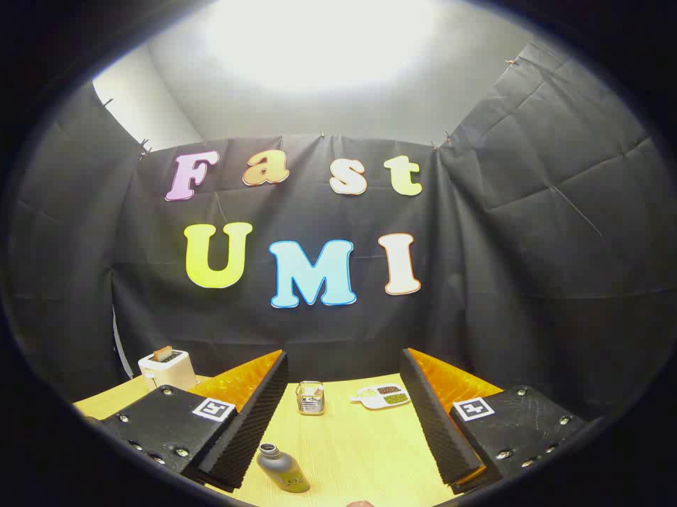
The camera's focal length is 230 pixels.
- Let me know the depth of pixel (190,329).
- 79.9 centimeters.
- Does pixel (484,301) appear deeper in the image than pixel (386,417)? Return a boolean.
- True
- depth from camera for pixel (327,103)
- 196.3 centimeters.
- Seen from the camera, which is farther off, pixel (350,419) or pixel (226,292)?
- Pixel (226,292).
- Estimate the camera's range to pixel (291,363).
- 79.2 centimeters.
